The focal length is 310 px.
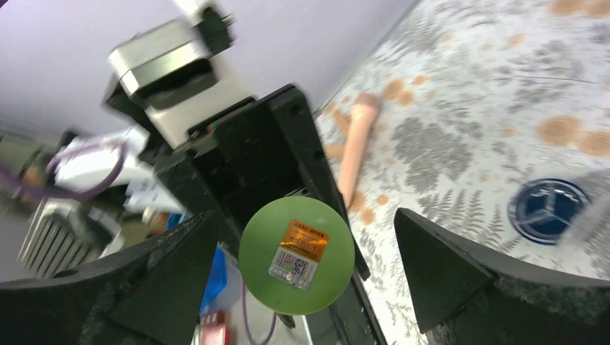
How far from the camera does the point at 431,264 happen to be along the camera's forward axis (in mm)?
105

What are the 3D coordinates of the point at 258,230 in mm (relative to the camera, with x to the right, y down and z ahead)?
(-23, 25, 142)

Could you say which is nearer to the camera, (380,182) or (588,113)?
(588,113)

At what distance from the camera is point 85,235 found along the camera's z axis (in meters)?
0.653

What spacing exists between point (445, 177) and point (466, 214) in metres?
0.063

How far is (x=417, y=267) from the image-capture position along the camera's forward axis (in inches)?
4.66

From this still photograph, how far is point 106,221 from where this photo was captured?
2.181 ft

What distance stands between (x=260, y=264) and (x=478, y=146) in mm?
396

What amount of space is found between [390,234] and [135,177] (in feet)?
1.285

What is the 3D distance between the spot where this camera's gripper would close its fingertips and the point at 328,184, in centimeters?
5.3

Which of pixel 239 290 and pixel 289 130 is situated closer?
pixel 289 130

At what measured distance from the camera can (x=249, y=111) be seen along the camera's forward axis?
18.9 cm

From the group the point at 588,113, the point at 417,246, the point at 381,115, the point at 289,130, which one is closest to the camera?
the point at 417,246

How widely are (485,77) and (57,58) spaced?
765mm

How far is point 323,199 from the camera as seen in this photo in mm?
198

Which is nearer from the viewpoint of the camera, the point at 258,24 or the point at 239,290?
the point at 258,24

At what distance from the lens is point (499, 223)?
37.9 cm

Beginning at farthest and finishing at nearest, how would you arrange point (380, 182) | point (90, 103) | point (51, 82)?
point (90, 103), point (51, 82), point (380, 182)

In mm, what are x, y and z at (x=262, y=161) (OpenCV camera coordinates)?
(-30, -10, 209)

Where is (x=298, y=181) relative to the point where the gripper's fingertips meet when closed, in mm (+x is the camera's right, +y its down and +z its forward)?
(-6, -14, 81)

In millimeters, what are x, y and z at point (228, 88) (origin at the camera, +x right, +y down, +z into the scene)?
(-49, -54, 191)

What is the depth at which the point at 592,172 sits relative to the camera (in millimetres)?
329

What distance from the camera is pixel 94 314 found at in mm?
64

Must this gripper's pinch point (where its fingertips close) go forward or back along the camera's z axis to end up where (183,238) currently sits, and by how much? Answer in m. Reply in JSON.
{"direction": "back", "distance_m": 0.042}

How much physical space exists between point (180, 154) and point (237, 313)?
2.104ft

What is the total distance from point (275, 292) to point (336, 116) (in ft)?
1.895

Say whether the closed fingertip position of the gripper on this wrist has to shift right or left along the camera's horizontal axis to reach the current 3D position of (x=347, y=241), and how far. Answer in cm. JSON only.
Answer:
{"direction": "right", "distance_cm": 1.9}
